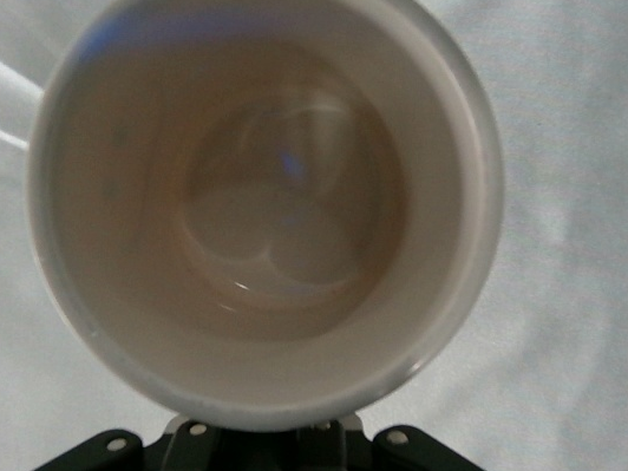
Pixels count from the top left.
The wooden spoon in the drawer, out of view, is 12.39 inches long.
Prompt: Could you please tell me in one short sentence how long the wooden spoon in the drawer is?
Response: The wooden spoon is 12.39 inches long.

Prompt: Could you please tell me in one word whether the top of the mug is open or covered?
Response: Open

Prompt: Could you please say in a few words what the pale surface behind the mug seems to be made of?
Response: Cloth or fabric

Prompt: Need depth of the surface at [259, 261] from the camera. (Unit: mm) Tell me briefly.
Response: Roughly 171 millimeters from the viewpoint.

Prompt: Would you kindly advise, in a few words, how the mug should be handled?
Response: Grip it gently and avoid dropping it

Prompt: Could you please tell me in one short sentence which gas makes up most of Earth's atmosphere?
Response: Nitrogen makes up most of Earth's atmosphere.

